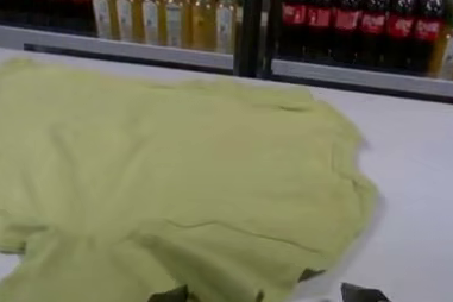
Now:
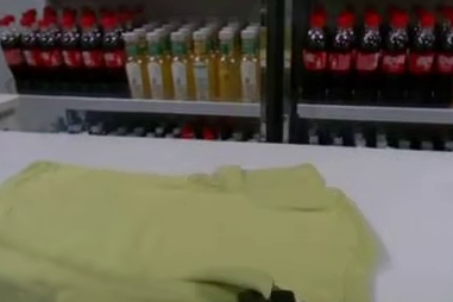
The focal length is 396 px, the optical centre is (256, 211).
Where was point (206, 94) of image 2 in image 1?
[178, 40]
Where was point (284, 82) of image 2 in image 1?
[260, 36]
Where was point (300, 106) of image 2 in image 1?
[274, 62]
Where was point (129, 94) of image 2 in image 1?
[94, 32]
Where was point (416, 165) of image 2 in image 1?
[388, 108]
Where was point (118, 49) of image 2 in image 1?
out of view
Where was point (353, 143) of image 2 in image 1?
hidden
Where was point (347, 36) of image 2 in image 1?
out of view
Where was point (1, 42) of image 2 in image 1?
out of view
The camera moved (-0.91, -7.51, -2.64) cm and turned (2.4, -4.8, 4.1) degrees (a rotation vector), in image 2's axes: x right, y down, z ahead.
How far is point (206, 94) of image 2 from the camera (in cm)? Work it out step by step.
Same point in image 1: (178, 40)
Lens distortion: small
With the camera's turn undone = (178, 40) rotated by (-2.4, 4.8, -4.1) degrees = (202, 66)
Disparity in y = 66 - 94 = -28 px
Pixels from centre = 66 - 211 = -145 px
Depth = (focal length * move down - pixels from centre * move ahead) / disparity = (396 * (-7.51) - (-145) * (-2.64)) / (-28) = (-2973.96 - 382.8) / (-28) = -3356.76 / (-28) = 119.9 cm
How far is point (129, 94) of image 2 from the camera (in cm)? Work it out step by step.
Same point in image 1: (94, 32)
Lens distortion: small
With the camera's turn undone = (94, 32) rotated by (-2.4, 4.8, -4.1) degrees = (123, 67)
Disparity in y = 67 - 94 = -27 px
Pixels from centre = 67 - 211 = -144 px
Depth = (focal length * move down - pixels from centre * move ahead) / disparity = (396 * (-7.51) - (-144) * (-2.64)) / (-27) = (-2973.96 - 380.16) / (-27) = -3354.12 / (-27) = 124.2 cm
